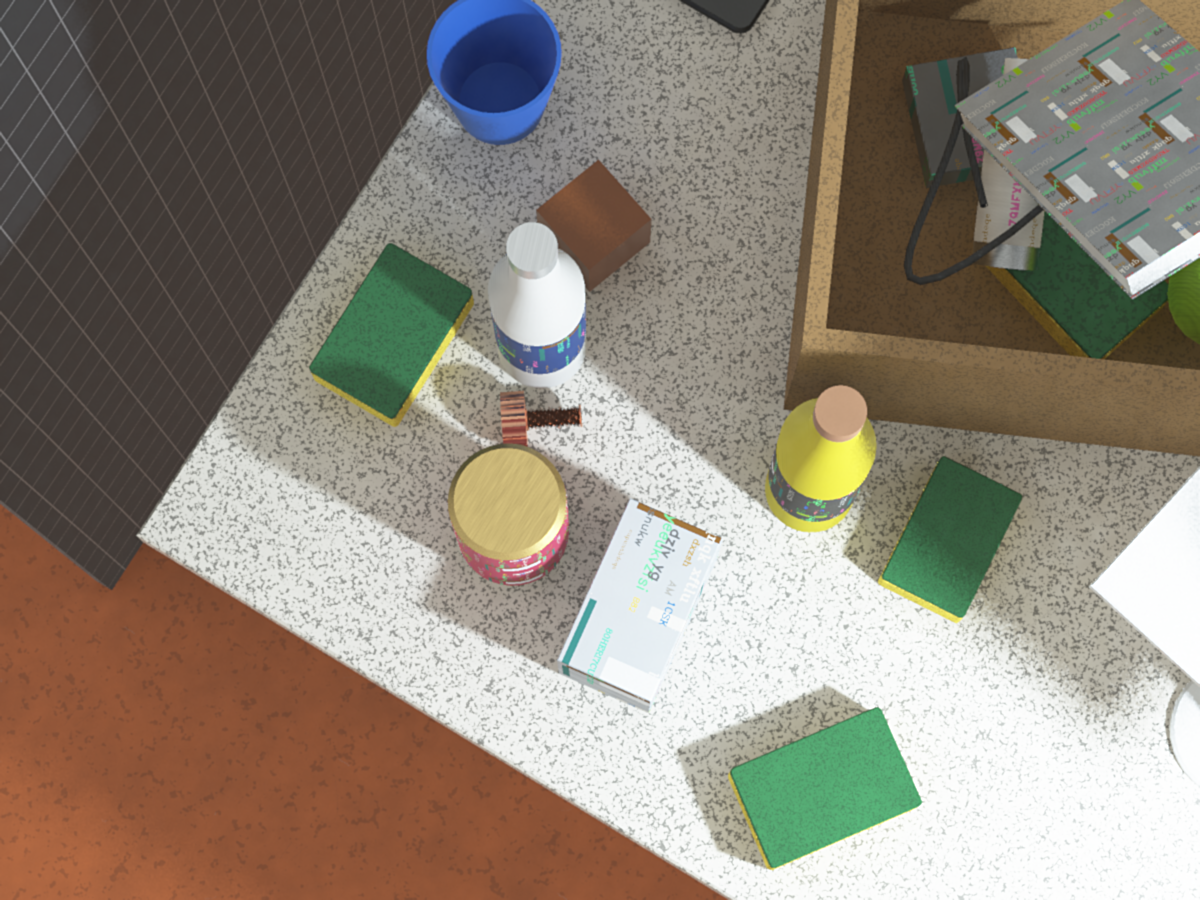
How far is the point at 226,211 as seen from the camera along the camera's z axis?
7.503ft

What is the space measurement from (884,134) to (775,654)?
366 millimetres

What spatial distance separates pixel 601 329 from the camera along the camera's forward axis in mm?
1719

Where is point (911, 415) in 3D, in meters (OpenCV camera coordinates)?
(0.205, -0.023, 1.680)

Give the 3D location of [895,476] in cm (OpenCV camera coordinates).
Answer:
(19.7, 1.8, 169.7)

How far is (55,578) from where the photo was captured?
8.636 feet

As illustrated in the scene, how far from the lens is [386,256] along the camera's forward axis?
1.697m

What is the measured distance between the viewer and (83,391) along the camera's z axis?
7.193 feet

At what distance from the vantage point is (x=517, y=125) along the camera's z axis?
1.691m

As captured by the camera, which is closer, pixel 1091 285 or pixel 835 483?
pixel 835 483

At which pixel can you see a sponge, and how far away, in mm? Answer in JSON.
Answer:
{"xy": [950, 539], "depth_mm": 1657}

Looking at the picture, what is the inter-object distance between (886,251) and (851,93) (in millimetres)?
115

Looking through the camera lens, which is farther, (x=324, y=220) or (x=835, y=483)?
(x=324, y=220)

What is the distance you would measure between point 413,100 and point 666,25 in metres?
0.942

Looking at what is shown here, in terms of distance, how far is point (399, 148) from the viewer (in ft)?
5.727

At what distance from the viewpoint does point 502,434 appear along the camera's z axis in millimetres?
1670

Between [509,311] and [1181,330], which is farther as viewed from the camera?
[1181,330]

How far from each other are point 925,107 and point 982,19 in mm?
86
